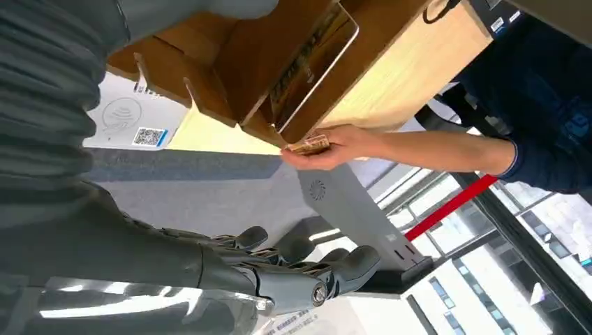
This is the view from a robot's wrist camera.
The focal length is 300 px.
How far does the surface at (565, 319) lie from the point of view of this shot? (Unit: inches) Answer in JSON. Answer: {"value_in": 110.5}
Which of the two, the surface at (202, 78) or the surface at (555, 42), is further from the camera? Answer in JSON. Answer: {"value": "surface at (555, 42)"}
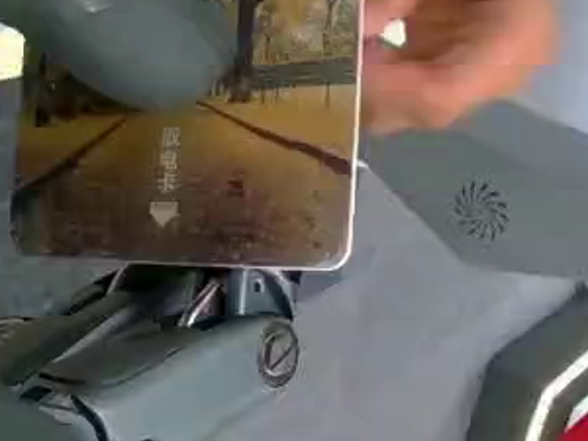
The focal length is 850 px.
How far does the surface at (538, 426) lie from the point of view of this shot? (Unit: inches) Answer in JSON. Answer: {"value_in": 128.2}
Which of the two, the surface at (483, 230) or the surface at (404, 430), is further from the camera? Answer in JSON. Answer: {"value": "surface at (404, 430)"}
